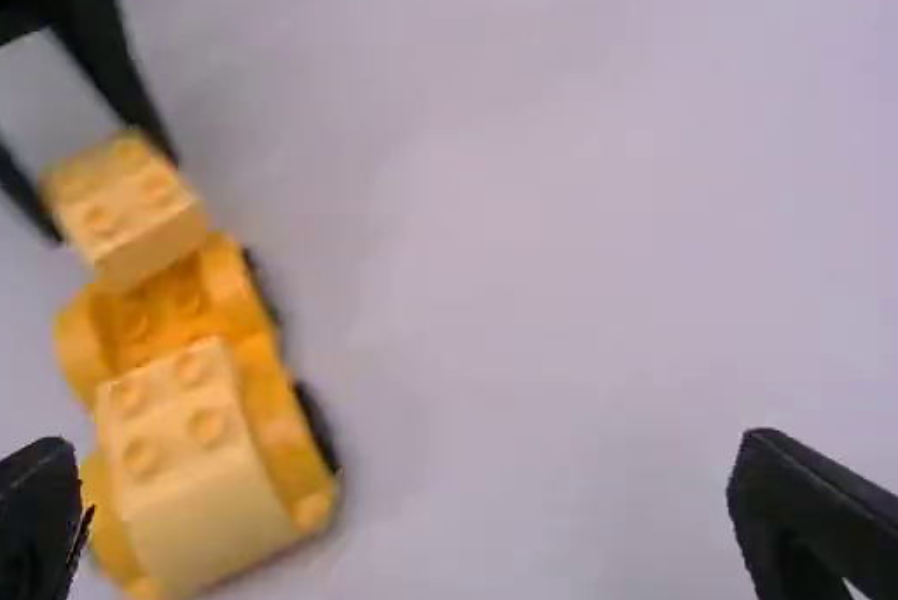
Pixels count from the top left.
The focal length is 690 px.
I need the width of the block at [124, 205]. Tell me briefly. Answer: Approximately 0.032 metres.
What's the z-distance of the block at [124, 205] from the camera? Tell me briefly. Answer: Maybe 0.181 metres.
What's the 3D distance the black wheel at [318, 424] to the block at [124, 205]? Tell me briefly. Answer: approx 0.078 metres
Estimate depth: the black wheel at [318, 424]. Tell me briefly. Answer: Estimated at 0.183 metres.
